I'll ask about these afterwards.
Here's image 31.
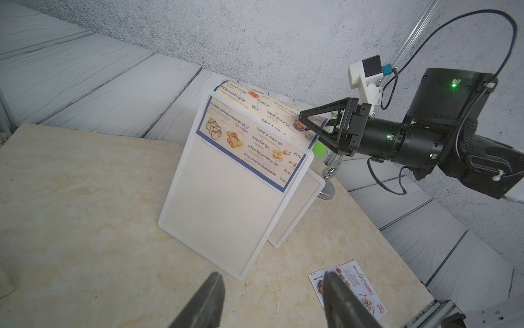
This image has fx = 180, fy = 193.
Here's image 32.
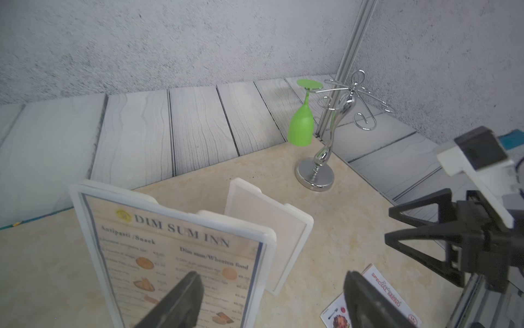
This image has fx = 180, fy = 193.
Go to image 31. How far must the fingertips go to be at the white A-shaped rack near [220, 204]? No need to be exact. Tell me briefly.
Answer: Around 281 mm to the white A-shaped rack near [220, 204].
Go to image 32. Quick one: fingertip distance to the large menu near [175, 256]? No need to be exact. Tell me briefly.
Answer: My estimate: 160 mm.
